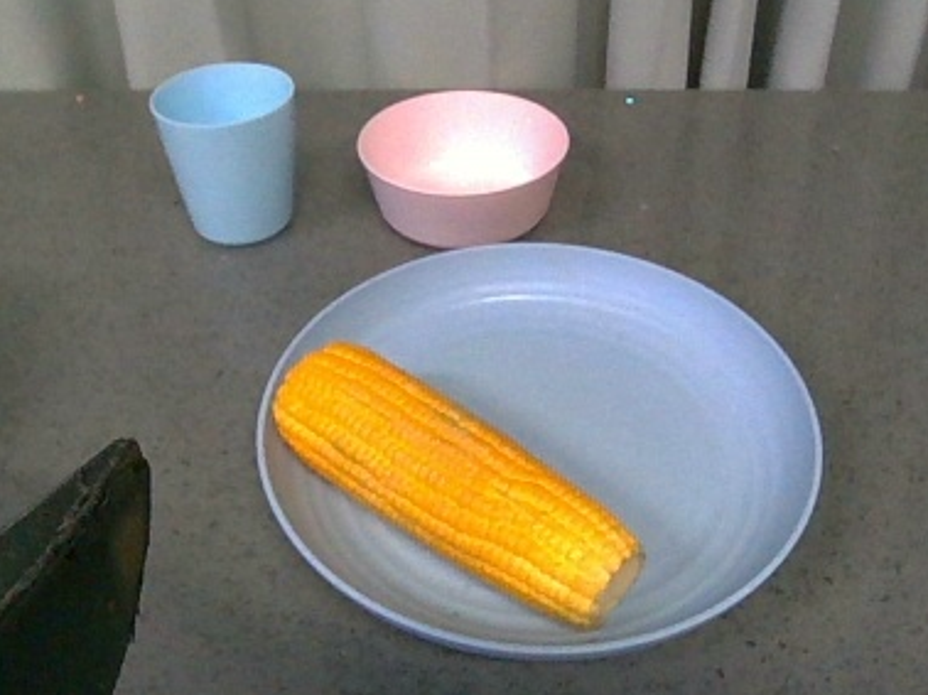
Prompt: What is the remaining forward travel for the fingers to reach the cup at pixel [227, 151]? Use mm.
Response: 394 millimetres

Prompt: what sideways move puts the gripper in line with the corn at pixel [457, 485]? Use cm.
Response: Left: 1.3 centimetres

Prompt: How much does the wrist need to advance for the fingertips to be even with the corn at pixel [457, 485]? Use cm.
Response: 18.7 centimetres

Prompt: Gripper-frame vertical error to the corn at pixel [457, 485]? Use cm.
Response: Down: 18.4 centimetres

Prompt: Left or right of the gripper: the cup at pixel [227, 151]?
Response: Left

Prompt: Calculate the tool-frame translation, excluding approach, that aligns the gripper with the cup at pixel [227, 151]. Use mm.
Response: Left: 137 millimetres / down: 146 millimetres

